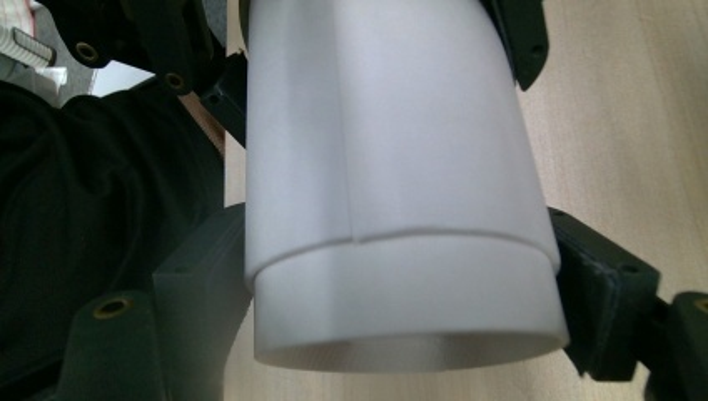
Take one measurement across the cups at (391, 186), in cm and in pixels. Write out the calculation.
Physical size ~ 6.0 cm
Opposite edges: (247, 186), (540, 186)
Size in pixels = 540 - 247 = 293 px
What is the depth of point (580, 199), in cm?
13.6
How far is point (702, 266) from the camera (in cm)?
12.1
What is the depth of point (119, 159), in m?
0.26
